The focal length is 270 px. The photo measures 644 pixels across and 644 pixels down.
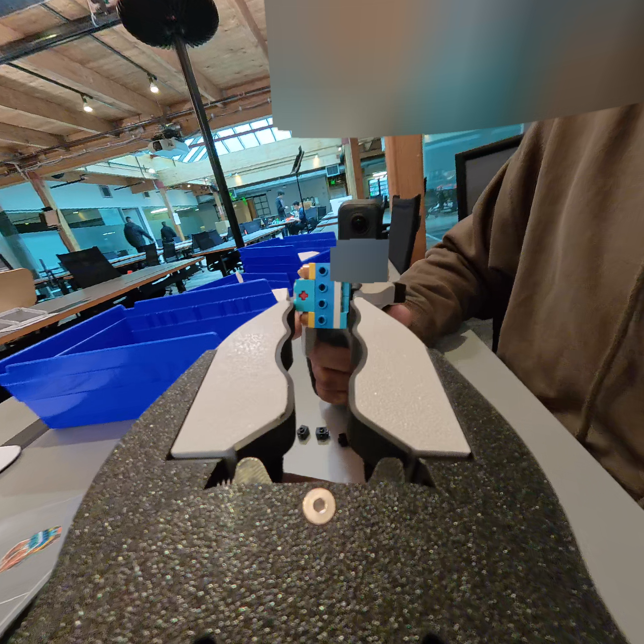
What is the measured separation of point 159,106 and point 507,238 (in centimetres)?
681.0

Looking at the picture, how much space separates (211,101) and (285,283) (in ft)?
18.918

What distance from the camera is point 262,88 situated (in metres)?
4.755

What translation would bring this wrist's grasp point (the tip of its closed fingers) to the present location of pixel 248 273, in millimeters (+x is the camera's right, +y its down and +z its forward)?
(-264, -167, 830)

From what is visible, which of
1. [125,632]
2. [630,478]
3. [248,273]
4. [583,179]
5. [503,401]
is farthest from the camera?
[248,273]

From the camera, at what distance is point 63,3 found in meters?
2.682

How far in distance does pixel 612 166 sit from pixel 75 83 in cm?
573.1

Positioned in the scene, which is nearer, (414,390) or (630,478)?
(414,390)

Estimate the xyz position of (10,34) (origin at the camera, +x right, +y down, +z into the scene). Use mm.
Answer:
(-3252, -3000, 2821)

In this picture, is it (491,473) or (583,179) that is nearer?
(491,473)

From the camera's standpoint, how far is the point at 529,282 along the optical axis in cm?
26.6

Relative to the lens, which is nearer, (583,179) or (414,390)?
(414,390)

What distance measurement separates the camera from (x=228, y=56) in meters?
4.002

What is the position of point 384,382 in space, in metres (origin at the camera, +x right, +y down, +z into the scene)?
(0.019, 0.018, 0.081)

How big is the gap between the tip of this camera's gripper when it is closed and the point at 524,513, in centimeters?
11.0

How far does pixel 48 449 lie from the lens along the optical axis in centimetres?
31.6

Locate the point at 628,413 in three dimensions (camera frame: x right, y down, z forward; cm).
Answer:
(19.2, 5.7, 16.9)

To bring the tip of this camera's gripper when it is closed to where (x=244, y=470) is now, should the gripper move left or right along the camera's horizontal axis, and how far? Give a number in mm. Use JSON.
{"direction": "left", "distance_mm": 16}

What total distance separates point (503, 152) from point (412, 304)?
663mm

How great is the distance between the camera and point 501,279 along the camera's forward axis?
349 mm

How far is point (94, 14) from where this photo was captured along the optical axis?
2.578m

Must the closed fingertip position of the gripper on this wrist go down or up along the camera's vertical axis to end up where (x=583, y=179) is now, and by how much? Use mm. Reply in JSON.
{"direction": "up", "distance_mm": 98}

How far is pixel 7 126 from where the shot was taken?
4452 mm

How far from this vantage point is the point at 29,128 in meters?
4.731

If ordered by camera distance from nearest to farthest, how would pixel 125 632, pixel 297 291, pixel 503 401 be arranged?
pixel 125 632
pixel 297 291
pixel 503 401

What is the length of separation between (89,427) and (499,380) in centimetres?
48.3

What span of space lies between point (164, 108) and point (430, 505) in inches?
275.24
